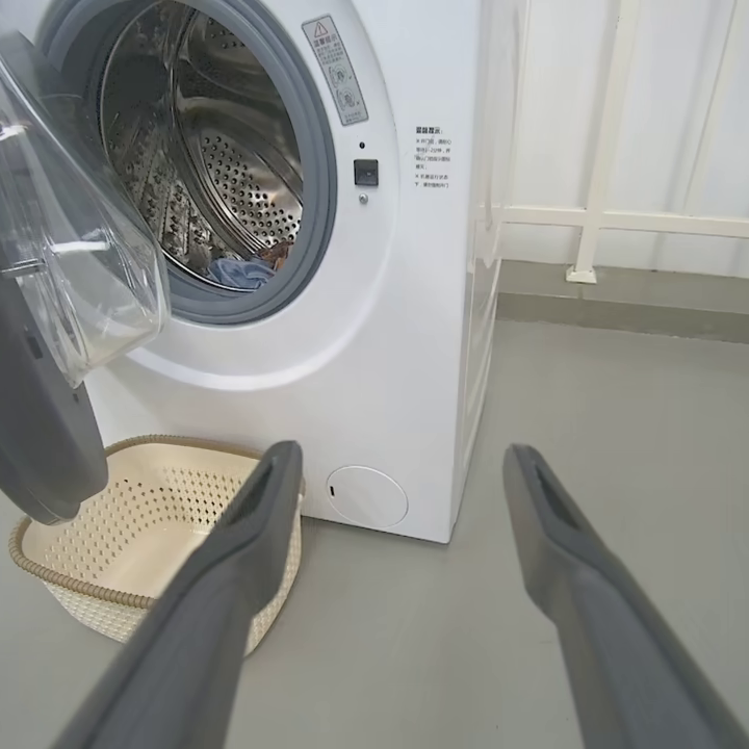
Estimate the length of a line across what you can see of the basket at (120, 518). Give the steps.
True span ~ 22.5 cm
Edges: (58, 600), (183, 438)
Apparent span = sqrt((183 - 58)**2 + (600 - 438)**2) = 205 px
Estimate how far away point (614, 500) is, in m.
0.701
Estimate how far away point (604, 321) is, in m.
1.164
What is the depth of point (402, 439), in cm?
55.3
